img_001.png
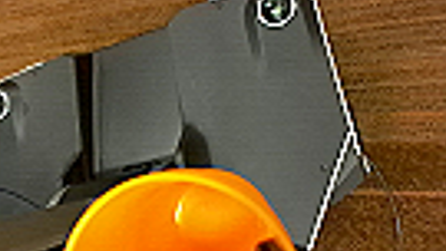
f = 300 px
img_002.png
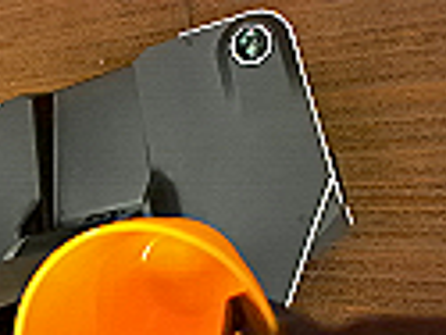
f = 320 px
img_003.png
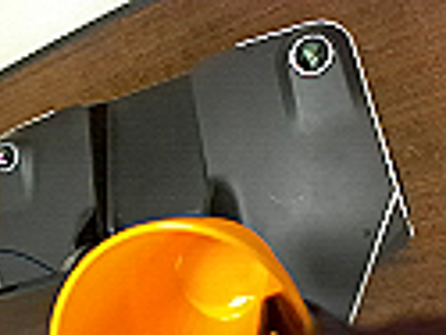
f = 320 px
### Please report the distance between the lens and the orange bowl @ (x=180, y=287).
about 0.178 m

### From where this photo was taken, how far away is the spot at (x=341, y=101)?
about 0.401 m

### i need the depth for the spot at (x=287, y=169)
about 0.414 m

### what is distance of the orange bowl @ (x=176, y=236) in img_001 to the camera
about 0.158 m

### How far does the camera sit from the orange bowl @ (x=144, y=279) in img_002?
about 0.161 m

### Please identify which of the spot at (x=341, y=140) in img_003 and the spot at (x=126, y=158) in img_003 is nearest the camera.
the spot at (x=341, y=140) in img_003

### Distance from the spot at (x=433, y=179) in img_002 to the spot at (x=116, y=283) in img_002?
about 0.589 m

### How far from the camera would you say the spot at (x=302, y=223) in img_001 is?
about 0.376 m

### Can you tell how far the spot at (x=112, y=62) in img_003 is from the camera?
about 0.818 m

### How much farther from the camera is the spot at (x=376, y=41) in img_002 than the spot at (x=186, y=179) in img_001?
0.463 m

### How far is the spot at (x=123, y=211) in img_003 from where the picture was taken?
about 0.526 m

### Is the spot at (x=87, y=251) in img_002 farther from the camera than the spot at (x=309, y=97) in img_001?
no

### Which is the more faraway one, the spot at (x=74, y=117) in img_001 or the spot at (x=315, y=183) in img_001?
the spot at (x=74, y=117) in img_001

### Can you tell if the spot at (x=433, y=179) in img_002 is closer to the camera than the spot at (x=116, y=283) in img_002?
no

